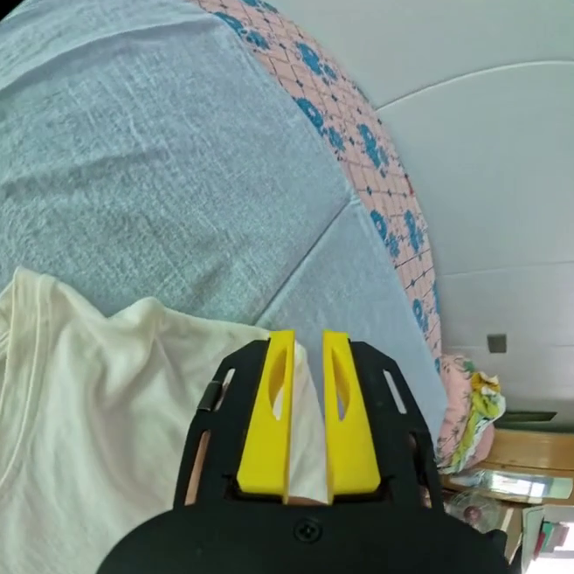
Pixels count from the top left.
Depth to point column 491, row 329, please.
The camera's distance to point column 491, row 329 comes out to 97 cm.
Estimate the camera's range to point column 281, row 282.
The camera's distance to point column 281, row 282 comes out to 24 cm.
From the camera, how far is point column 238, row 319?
The depth of point column 238, row 319 is 21 cm.
